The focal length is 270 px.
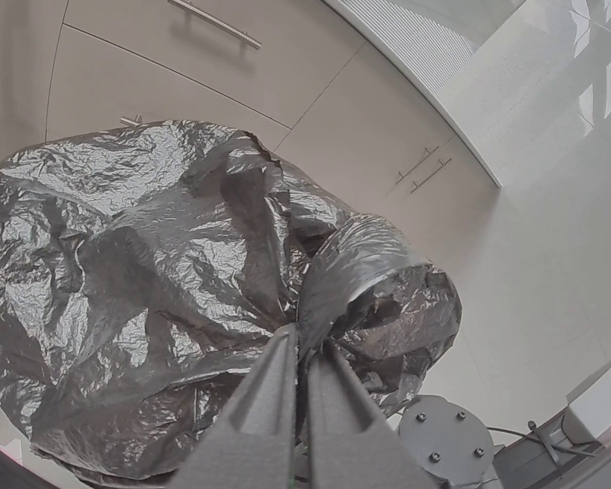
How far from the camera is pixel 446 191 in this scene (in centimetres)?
80.1

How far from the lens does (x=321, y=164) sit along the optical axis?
59.5cm

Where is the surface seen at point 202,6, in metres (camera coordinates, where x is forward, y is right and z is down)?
(0.267, -0.147, -0.330)

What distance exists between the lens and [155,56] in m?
0.313

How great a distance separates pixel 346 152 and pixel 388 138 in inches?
3.97

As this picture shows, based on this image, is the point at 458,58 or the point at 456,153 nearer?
the point at 456,153

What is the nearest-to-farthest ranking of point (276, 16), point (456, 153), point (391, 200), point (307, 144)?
point (276, 16), point (307, 144), point (456, 153), point (391, 200)

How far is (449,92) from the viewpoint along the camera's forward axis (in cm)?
101.5

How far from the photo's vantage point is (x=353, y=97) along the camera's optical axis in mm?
453

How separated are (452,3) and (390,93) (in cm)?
74.5

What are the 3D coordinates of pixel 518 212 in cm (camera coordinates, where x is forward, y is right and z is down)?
(77.9, 73.7, -8.0)

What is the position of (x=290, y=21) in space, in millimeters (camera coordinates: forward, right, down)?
(313, -20, -331)

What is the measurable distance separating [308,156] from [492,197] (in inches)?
29.19

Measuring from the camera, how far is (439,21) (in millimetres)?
735

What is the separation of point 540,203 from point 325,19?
2.916 feet

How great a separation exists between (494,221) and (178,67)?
104.0cm

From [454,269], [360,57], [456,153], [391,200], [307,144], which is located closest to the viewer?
[360,57]

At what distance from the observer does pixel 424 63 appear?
89.2 centimetres

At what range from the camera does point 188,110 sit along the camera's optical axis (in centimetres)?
41.0

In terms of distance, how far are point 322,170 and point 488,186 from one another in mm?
656

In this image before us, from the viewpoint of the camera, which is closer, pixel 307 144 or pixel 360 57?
pixel 360 57

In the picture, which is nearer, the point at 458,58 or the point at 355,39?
the point at 355,39

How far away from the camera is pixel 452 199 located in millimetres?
847
